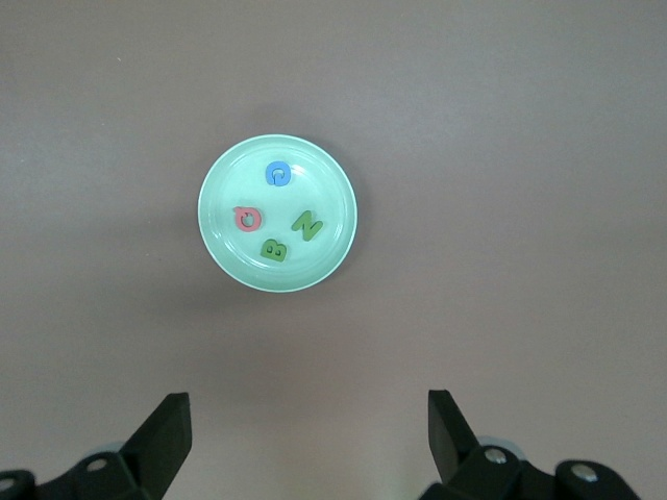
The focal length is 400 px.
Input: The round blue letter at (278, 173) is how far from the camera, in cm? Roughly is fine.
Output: 51
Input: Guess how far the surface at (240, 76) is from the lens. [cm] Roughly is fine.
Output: 49
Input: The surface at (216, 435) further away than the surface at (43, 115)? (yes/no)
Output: Yes
